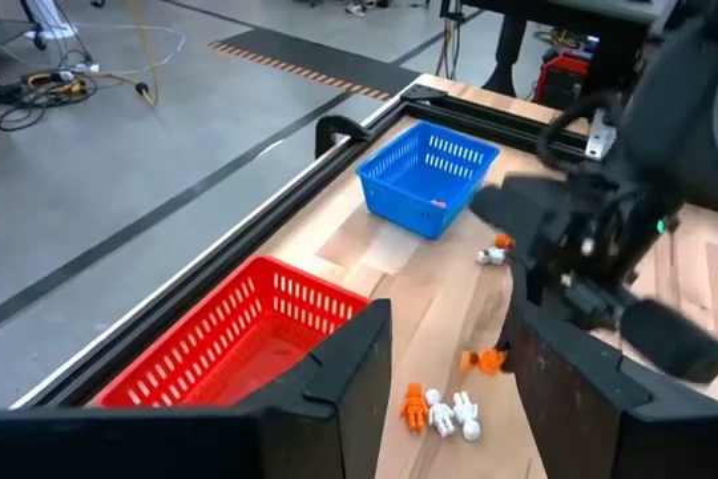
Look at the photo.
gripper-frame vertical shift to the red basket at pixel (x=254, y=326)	down by 13.4 cm
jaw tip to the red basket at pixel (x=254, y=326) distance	29.5 cm
